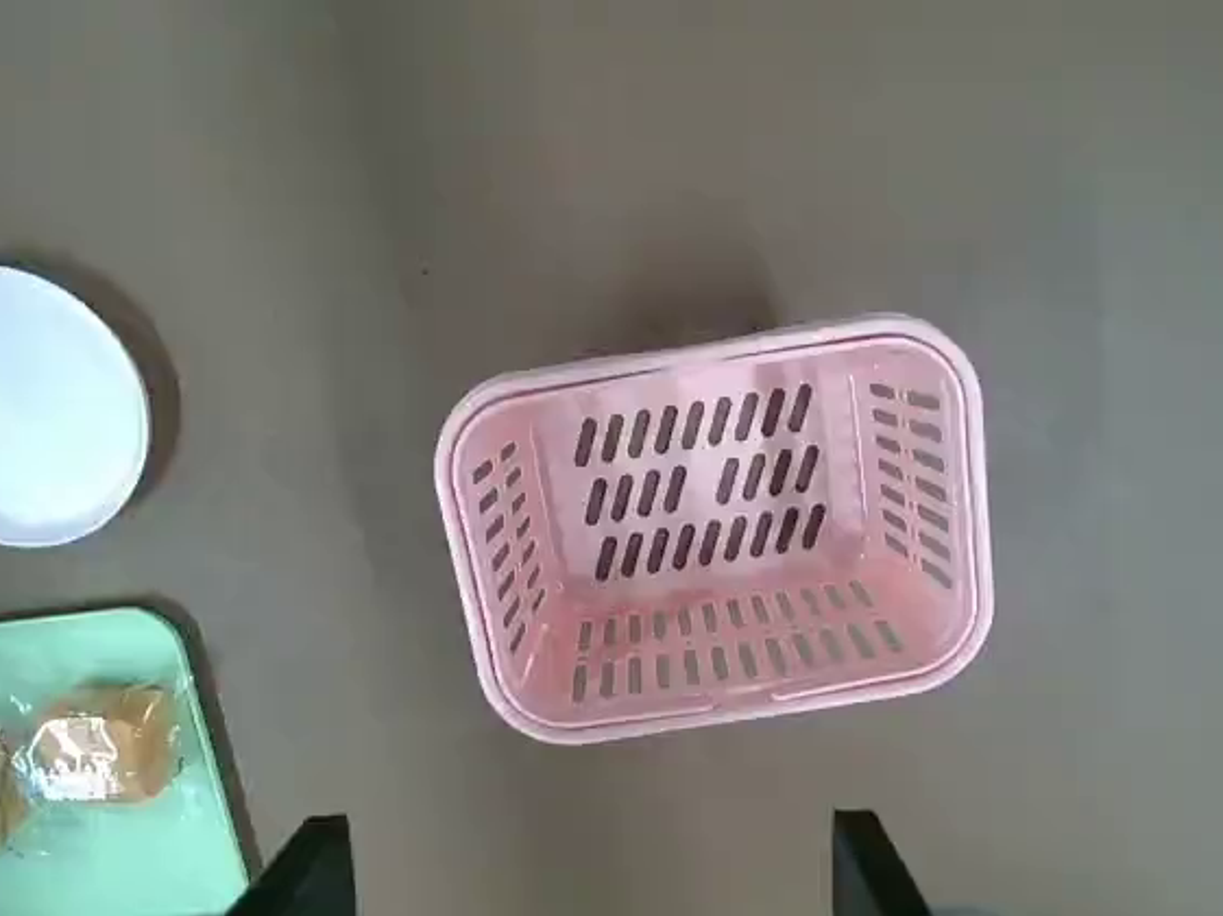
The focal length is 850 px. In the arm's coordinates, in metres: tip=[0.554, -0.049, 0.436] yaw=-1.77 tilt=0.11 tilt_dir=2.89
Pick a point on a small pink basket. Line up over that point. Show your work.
Small pink basket: at (727, 531)
Going straight down, the gripper lands at: (638, 461)
Gap right in the picture ≈ 0.060 m
Gap up in the picture ≈ -0.049 m
Picture right, in the arm's axes = (cos(yaw), sin(yaw)) = (cos(-1.77), sin(-1.77)) = (-0.198, -0.980)
Picture up, in the arm's axes = (-sin(yaw), cos(yaw)) = (0.980, -0.198)
Move = gap right × picture right + gap up × picture up = 0.060 × (-0.198, -0.980) + (-0.049) × (0.980, -0.198) = (-0.060, -0.049) m
New position = tip + move = (0.554, -0.049) + (-0.060, -0.049) = (0.494, -0.098) m
Length of the move = √((-0.060)² + (-0.049)²) = 0.077 m
Lined up before moving (within 0.02 m)? 0.077 ≥ 0.02, so no
